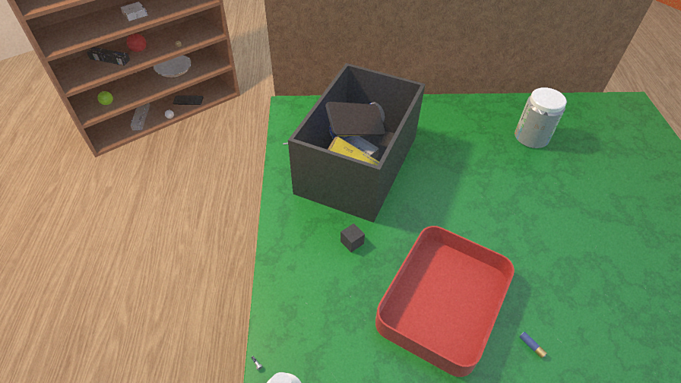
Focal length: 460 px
(1) Depth estimate for the cube located at (x=352, y=237), please. (in cm)
Solution: 94.9 centimeters
(2) Is pixel (x=277, y=152) less than 70 centimeters out from the lens? Return a boolean.
Solution: False
(3) I need to know if the phone located at (x=355, y=119) is closer than 50 centimeters to the camera. Return a boolean.
Solution: False
